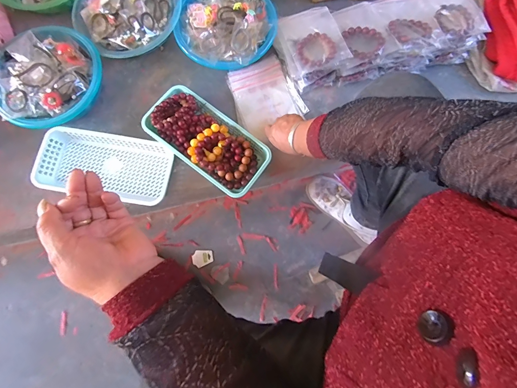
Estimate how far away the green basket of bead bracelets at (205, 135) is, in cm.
61.6
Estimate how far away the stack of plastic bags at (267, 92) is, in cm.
67.5
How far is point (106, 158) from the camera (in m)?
0.59
